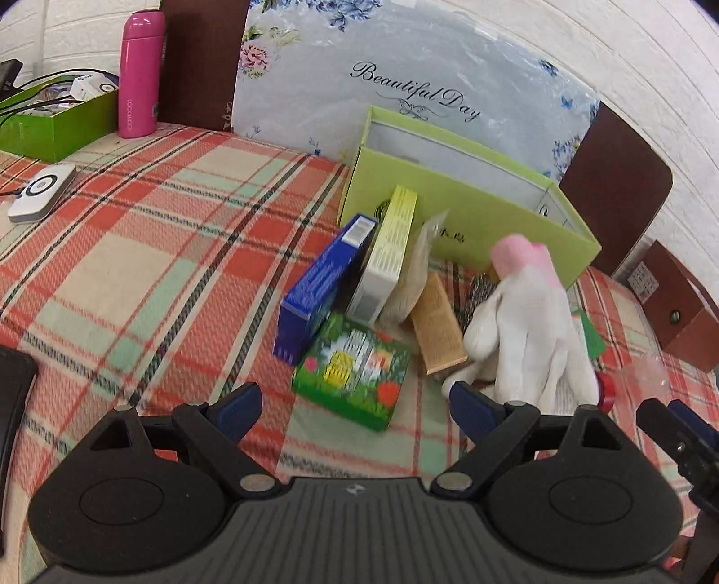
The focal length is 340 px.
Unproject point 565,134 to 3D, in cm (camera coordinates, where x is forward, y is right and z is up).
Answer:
(35.2, 29.3, 23.6)

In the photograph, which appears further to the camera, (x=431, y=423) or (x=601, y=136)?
(x=601, y=136)

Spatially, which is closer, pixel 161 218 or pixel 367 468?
pixel 367 468

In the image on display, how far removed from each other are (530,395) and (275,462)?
0.515 ft

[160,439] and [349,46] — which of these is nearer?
[160,439]

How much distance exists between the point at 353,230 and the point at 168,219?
0.175 meters

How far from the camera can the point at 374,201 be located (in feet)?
0.961

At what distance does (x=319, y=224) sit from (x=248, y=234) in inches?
2.74

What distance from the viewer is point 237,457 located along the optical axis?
67mm

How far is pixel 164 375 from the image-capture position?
0.583 ft

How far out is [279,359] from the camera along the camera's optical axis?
0.697 ft

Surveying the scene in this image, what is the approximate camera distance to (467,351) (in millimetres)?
195

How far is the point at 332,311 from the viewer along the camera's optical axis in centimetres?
23.1

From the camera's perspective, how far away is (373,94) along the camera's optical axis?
1.221ft

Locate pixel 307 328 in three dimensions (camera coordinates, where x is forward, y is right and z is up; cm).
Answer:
(18.6, -2.7, -1.4)

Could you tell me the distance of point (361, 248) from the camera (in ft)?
0.737

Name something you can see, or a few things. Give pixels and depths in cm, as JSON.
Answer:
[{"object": "green picture box", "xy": [353, 370], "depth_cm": 20.0}, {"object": "plaid table", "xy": [148, 233], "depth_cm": 24.6}]

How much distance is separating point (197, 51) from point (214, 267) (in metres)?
0.367
